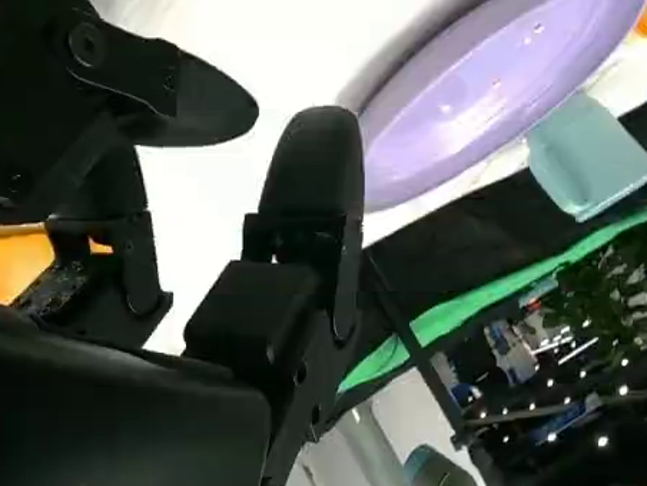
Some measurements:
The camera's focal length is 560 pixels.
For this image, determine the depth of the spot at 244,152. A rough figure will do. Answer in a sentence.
The camera is 11 inches from the spot at 244,152.
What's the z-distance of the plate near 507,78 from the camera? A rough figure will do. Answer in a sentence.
I'd estimate 14 inches.
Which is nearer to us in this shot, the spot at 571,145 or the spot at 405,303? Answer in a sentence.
I'd say the spot at 571,145.
